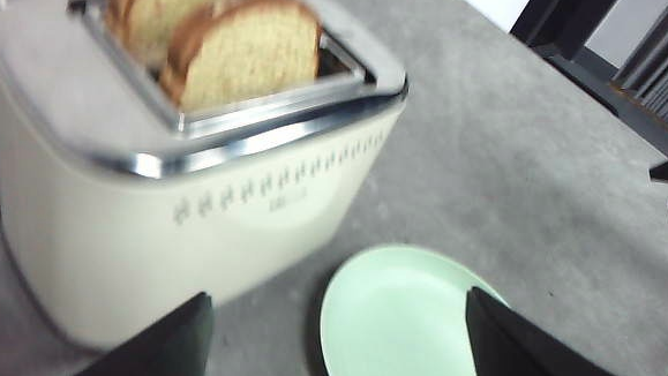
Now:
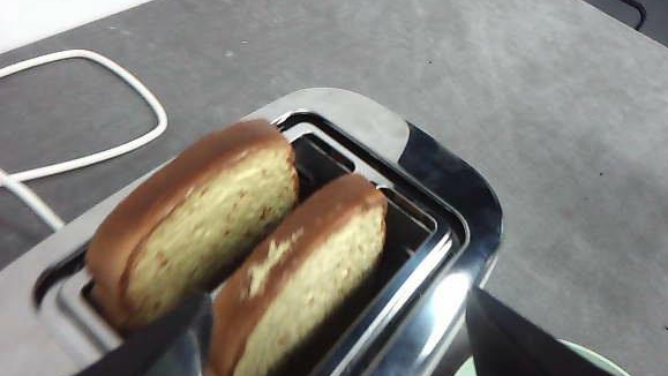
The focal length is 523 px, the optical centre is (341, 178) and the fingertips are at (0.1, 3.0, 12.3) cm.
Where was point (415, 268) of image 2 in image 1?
[334, 81]
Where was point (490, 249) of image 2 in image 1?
[392, 93]
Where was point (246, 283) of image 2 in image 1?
[210, 9]
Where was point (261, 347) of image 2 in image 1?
[210, 66]
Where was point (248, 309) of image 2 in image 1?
[207, 21]
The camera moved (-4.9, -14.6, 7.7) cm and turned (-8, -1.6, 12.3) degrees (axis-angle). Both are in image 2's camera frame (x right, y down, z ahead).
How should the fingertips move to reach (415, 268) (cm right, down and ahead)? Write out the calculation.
Match in image 1: (334, 81)
Lens distortion: small
With the camera's turn undone = (334, 81) rotated by (8, 1.6, -12.3) degrees = (319, 6)
Shift in y = 6 - 268 = -262 px
Pixels from centre = 6 - 178 = -172 px
Depth = (focal length × move down - pixels from centre × move ahead) / shift = (523 × (-14.6) - (-172) × 7.7) / (-262) = (-7635.8 - (-1324.4)) / (-262) = -6311.4 / (-262) = 24.1 cm
Right of the camera = (x - centre x) × depth / focal length = (415 - 341) × 24.1 / 523 = 3.4 cm
Down from the camera = (y - centre y) × depth / focal length = (268 - 178) × 24.1 / 523 = 4.1 cm
Offset = (right, down, depth) - fingertips = (3.4, 4.1, 24.1) - (0.1, 3.0, 12.3) = (3.3, 1.1, 11.8) cm
Between the fingers? no
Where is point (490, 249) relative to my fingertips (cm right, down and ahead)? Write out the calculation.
Match in image 1: (392, 93)
Lens distortion: small
With the camera's turn undone = (392, 93) rotated by (8, 1.6, -12.3) degrees = (381, 5)
Shift in y = 5 - 249 = -244 px
Pixels from centre = 5 - 178 = -173 px
Depth = (focal length × move down - pixels from centre × move ahead) / shift = (523 × (-14.6) - (-173) × 7.7) / (-244) = (-7635.8 - (-1332.1)) / (-244) = -6303.7 / (-244) = 25.8 cm
Right of the camera = (x - centre x) × depth / focal length = (490 - 341) × 25.8 / 523 = 7.4 cm
Down from the camera = (y - centre y) × depth / focal length = (249 - 178) × 25.8 / 523 = 3.5 cm
Offset = (right, down, depth) - fingertips = (7.4, 3.5, 25.8) - (0.1, 3.0, 12.3) = (7.3, 0.5, 13.5) cm
Between the fingers? no
